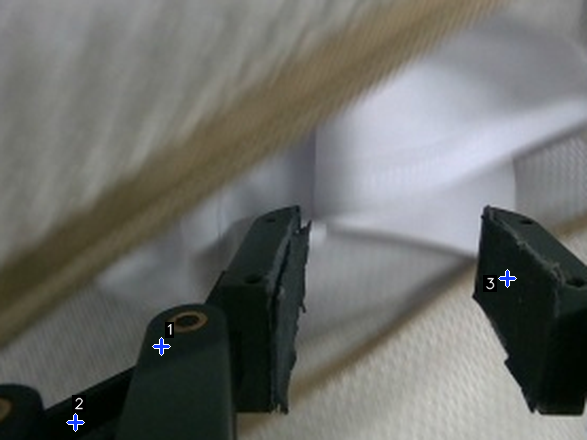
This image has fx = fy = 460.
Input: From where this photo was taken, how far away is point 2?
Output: around 6.5 cm
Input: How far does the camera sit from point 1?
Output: around 6.6 cm
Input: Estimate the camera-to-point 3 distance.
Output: around 8.4 cm
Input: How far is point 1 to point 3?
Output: around 6.2 cm
